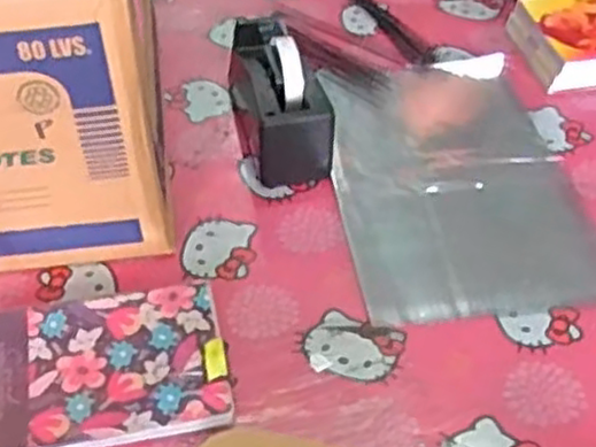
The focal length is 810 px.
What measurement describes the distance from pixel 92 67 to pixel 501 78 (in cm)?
60.1

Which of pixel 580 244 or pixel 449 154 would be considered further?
pixel 449 154

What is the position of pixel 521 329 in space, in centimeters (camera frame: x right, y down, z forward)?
(20.6, 9.8, 75.1)

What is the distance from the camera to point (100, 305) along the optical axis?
0.753 metres

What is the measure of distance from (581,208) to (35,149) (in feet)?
1.825

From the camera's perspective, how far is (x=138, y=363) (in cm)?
70.4

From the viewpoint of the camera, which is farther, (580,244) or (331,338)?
(580,244)

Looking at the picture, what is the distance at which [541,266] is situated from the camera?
0.804 m

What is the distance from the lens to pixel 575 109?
0.993 metres

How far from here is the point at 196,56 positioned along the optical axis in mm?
1093

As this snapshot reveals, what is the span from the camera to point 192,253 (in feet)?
2.677

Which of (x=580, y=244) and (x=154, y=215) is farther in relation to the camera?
(x=580, y=244)

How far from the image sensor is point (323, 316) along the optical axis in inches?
29.73

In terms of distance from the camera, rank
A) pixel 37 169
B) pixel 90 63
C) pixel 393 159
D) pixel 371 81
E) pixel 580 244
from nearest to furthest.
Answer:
pixel 90 63 → pixel 37 169 → pixel 580 244 → pixel 393 159 → pixel 371 81

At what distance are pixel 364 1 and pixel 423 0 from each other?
0.085 m

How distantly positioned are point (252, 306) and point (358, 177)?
0.741 feet

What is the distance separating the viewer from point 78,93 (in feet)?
2.108

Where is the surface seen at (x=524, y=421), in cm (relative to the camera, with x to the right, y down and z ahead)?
(18.9, 16.6, 67.9)

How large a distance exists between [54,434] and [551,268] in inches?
19.42

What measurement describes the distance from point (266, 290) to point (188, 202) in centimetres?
15.1

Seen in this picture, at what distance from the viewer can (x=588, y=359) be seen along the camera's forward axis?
0.730 m

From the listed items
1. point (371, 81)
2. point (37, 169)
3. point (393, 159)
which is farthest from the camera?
point (371, 81)

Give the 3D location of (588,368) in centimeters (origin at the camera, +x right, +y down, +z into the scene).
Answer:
(25.7, 12.9, 72.3)
